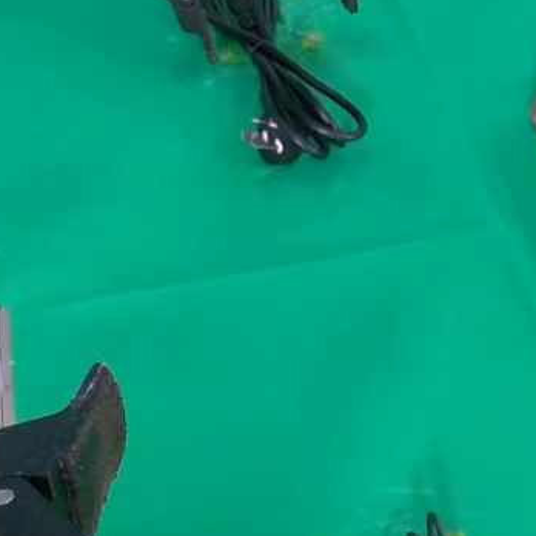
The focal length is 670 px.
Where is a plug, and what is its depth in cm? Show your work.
Position in the image: (278, 150)
Edges: (256, 124), (291, 163)
Size in the image = √((291 − 256)² + (163 − 124)²) = 52 px
Real size ≈ 3.3 cm
Distance from the camera = focal length × real size / size in the image = 670 × 3.3 / 52 = 42.5 cm
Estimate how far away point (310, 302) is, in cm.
40.2
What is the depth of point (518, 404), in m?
0.388
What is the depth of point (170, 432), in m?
0.363
